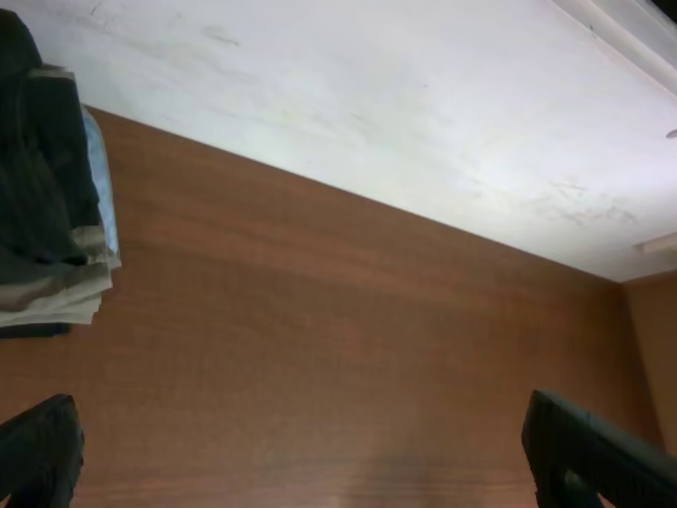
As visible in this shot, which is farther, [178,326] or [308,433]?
[308,433]

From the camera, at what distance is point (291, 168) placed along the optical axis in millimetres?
647

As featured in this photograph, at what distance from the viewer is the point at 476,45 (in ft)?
1.487

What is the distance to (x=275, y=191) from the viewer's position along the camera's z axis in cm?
62.7

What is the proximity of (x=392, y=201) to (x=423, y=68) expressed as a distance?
27.9cm

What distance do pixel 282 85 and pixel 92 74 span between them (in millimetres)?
202

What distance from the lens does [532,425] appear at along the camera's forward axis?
0.315 ft

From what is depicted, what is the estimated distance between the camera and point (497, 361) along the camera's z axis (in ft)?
2.561

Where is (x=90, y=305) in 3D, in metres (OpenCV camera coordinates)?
(-0.230, 0.048, 0.409)

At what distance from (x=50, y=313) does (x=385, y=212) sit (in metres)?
0.499

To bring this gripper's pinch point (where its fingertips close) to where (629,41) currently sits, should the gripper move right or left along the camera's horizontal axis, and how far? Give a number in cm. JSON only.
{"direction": "right", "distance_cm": 28.4}

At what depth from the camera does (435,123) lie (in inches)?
22.11

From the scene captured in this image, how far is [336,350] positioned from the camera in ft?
1.965

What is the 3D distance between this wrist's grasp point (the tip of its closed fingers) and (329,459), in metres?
0.494

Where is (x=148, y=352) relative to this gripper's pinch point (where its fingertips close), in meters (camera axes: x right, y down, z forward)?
(-0.189, 0.068, 0.366)

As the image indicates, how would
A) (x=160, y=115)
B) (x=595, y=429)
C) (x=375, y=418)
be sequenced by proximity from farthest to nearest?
(x=375, y=418) → (x=160, y=115) → (x=595, y=429)

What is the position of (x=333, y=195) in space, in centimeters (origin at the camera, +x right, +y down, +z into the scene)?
(-0.9, -8.7, 68.7)

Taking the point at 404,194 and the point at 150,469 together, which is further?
the point at 404,194

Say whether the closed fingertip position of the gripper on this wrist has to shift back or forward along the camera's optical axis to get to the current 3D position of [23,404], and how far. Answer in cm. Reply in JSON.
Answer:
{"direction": "forward", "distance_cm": 28.9}

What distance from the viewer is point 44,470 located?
7.8cm

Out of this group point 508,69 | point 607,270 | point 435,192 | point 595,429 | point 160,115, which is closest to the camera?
point 595,429

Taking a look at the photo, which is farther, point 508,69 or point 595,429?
point 508,69

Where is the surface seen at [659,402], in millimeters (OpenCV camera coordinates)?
(686, 320, 1024)

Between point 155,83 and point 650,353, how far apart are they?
1134 mm

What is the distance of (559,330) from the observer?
0.920 metres

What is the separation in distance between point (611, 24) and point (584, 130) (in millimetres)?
160

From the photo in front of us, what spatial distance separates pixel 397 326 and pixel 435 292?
0.109 metres
